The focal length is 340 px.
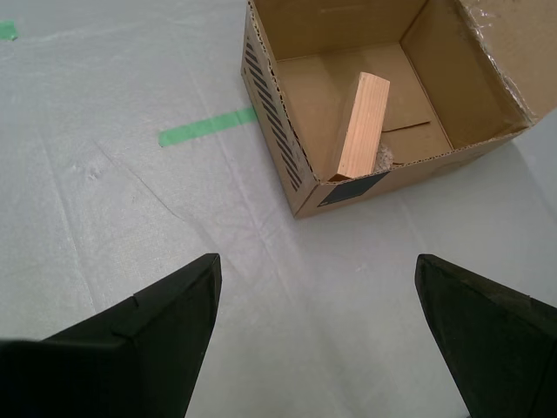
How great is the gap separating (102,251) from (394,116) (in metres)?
0.350

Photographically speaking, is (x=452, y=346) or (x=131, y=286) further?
(x=131, y=286)

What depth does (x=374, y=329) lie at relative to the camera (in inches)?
13.12

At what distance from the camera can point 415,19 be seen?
1.393 ft

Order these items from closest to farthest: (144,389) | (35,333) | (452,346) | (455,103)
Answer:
(144,389) < (452,346) < (35,333) < (455,103)

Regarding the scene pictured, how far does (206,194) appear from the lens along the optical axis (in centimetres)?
33.9

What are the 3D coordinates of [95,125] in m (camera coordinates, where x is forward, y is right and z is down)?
(0.338, -0.191, -0.086)

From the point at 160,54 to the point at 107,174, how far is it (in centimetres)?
15.3

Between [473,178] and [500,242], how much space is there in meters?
0.081

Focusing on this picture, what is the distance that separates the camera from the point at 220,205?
338mm

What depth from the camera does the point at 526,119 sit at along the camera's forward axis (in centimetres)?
33.7

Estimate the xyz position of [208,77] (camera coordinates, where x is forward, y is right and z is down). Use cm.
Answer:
(38.1, -8.8, -14.9)

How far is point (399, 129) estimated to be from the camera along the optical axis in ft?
1.359

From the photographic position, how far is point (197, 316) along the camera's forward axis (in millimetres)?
84

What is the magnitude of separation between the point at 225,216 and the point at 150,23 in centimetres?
24.7

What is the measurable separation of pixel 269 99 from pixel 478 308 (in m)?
0.268

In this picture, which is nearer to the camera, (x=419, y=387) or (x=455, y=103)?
(x=419, y=387)

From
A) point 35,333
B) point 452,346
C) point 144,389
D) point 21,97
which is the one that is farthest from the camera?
point 21,97

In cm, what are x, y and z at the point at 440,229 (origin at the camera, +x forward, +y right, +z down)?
(38.2, 17.2, 2.0)

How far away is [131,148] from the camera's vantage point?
1.110ft

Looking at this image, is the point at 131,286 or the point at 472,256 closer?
the point at 131,286

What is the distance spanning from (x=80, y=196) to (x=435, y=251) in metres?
0.361

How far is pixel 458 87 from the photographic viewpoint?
0.398 m
